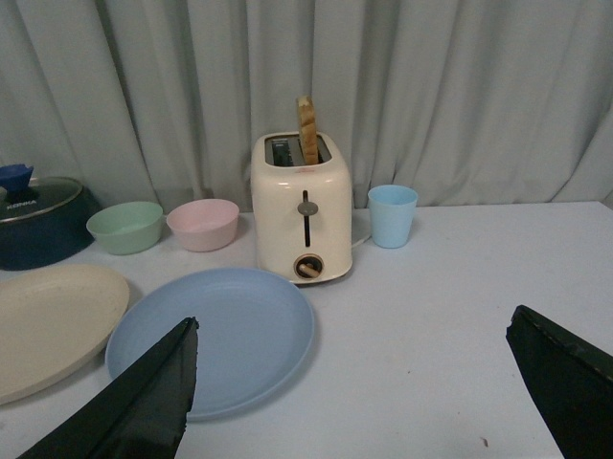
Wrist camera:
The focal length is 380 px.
(1) Which edge of the photo, left or right, is the pink bowl located at (207, 234) nearer to?
Solution: Left.
(2) If this photo were rotated a quarter turn clockwise, would the toaster end up below or above the pot lid?
Solution: Below.
(3) Seen by the camera, which item is not farther left, the pot lid or the toaster?
Solution: The toaster.
(4) If the robot kept only the left half of the image, would the pink bowl located at (207, 234) still be visible?
Solution: Yes.
